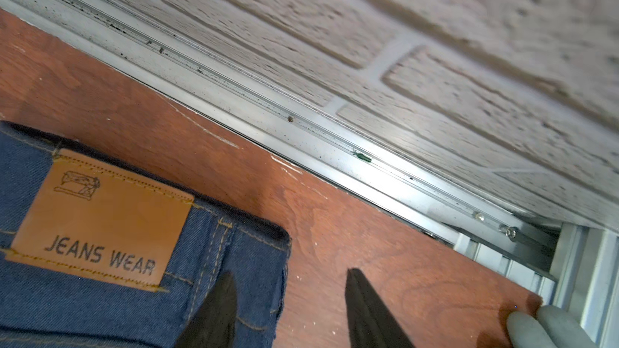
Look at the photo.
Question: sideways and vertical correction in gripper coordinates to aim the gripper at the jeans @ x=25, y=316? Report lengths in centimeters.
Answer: left 12.9 and down 4.1

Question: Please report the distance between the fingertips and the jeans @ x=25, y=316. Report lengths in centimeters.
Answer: 13.6

